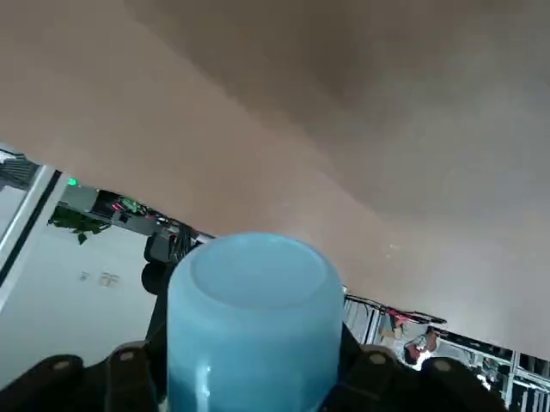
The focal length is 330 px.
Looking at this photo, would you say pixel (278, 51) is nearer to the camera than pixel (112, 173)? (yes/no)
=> yes
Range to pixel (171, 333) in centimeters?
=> About 10.2 centimeters.
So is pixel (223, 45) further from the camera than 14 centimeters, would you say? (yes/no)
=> no
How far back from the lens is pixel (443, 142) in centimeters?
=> Close to 11.9 centimeters.
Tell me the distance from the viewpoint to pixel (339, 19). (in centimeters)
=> Somewhere near 8.4 centimeters.
